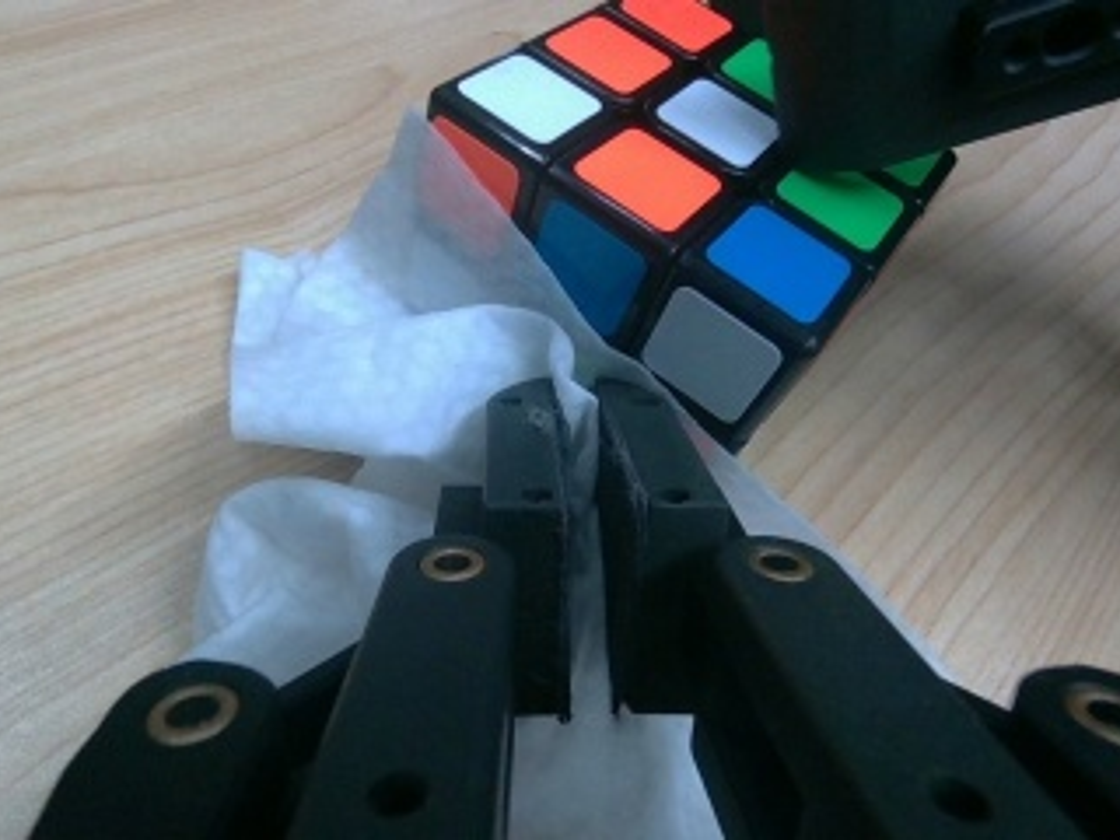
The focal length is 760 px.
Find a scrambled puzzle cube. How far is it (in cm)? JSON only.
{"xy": [666, 194], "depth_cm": 9.1}
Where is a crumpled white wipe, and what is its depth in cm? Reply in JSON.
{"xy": [372, 365], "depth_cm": 9.5}
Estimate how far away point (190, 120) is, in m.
0.164
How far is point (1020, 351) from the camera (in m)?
0.178
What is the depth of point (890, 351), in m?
0.168
